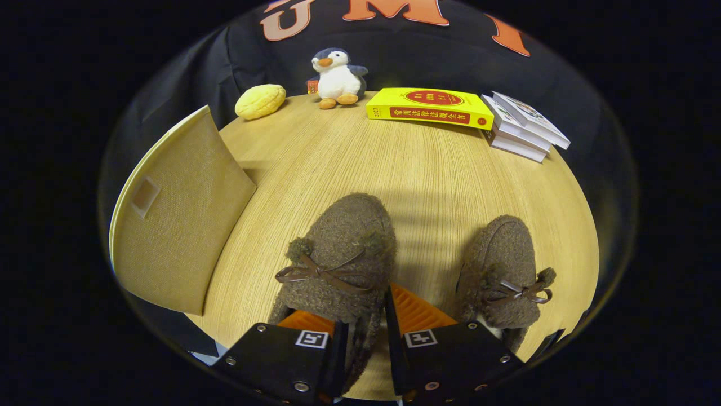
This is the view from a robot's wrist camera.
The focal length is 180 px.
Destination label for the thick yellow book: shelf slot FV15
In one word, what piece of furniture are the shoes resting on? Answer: Table
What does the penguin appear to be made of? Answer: Soft plush fabric
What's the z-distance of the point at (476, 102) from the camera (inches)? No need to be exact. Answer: It's 11 inches away.
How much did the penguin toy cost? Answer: Can't tell from the photo
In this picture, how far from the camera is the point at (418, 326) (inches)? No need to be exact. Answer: Looks like 3 inches.
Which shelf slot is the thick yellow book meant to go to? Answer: The thick yellow book should go to shelf slot FV15.
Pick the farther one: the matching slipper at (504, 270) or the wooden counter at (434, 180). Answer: The farther one is the wooden counter.
